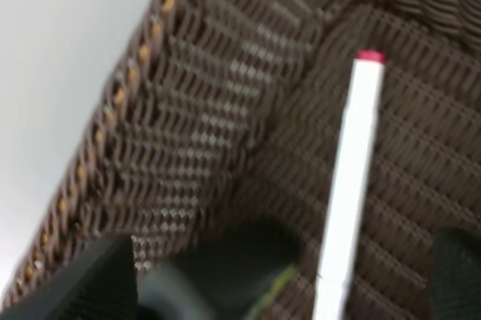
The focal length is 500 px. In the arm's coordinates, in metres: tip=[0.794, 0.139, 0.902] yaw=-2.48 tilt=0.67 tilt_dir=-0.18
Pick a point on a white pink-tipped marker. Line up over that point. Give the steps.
White pink-tipped marker: pixel (350, 181)
Spot straight below the gripper: (406, 204)
Offset right in the image ≈ -0.023 m
Offset up in the image ≈ 0.011 m
Image right, in the arm's axes = (cos(yaw), sin(yaw)) = (cos(-2.48), sin(-2.48)) = (-0.789, -0.614)
Image up, in the arm's axes = (-sin(yaw), cos(yaw)) = (0.614, -0.789)
Move = offset right * image right + offset up * image up = -0.023 * (-0.789, -0.614) + 0.011 * (0.614, -0.789) = (0.025, 0.005) m
Target = tip + move = (0.794, 0.139) + (0.025, 0.005) = (0.819, 0.144) m
Distance to move = sqrt(0.025^2 + 0.005^2) = 0.025 m
Already lined up (within 0.02 m)? 0.025 >= 0.02, so no
